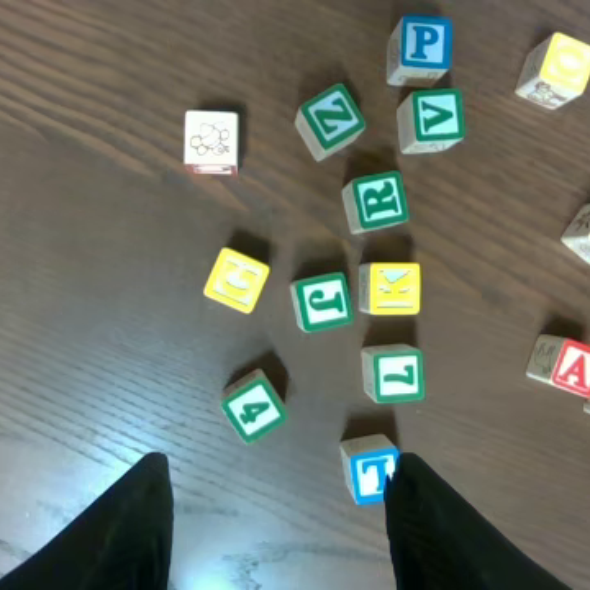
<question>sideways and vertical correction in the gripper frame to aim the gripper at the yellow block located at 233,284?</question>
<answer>In gripper coordinates, pointing the fingers straight at the yellow block located at 233,284 calls for a shift of 2.4 centimetres to the left and 5.8 centimetres down.</answer>
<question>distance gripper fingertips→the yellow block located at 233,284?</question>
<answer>The gap between the jaw tips and the yellow block located at 233,284 is about 21.8 centimetres.</answer>
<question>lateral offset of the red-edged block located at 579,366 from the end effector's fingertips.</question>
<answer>The TCP must translate sideways to align with the red-edged block located at 579,366, by 18.5 centimetres to the right.</answer>
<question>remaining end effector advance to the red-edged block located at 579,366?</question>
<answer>Looking down the gripper's axis, the fingertips are behind the red-edged block located at 579,366 by 20.1 centimetres.</answer>
